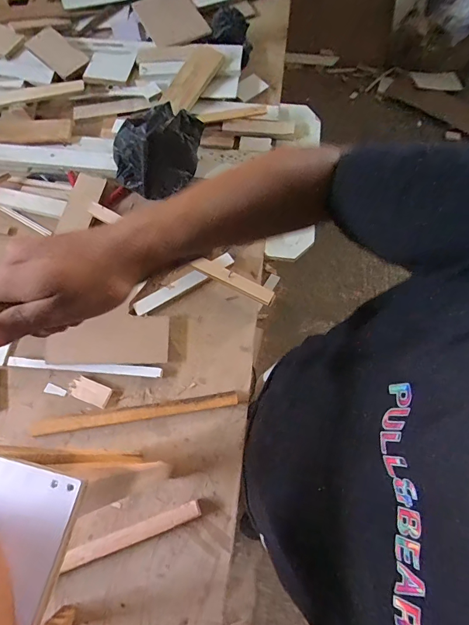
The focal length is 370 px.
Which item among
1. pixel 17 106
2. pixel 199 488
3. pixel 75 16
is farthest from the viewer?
pixel 75 16

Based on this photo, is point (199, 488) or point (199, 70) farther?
point (199, 70)

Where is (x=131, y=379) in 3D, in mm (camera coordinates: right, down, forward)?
(-218, 142, 780)

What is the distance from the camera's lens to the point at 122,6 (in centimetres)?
115.7

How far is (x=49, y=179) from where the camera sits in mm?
961

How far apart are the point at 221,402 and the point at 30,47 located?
113.6cm

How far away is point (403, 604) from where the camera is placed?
227 millimetres

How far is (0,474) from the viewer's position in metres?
0.279

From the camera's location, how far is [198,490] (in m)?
0.716

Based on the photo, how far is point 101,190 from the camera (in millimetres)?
934

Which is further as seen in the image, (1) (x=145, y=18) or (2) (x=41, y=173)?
(1) (x=145, y=18)

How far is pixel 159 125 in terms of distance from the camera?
2.680 ft

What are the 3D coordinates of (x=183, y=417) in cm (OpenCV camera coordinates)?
(-10.5, 21.3, 75.0)

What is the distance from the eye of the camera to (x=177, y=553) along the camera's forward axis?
0.666 m

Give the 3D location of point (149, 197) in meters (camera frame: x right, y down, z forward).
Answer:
(-0.216, -0.294, 0.945)

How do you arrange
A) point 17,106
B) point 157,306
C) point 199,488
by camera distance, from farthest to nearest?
point 17,106 > point 157,306 > point 199,488

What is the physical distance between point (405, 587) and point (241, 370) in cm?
56.8

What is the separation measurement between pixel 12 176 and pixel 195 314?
0.628m

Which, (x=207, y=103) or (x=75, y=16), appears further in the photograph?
(x=75, y=16)

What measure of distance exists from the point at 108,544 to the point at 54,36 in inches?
51.37

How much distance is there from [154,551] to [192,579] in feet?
0.274

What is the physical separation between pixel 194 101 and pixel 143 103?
141 millimetres

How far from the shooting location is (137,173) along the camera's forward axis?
2.929 feet
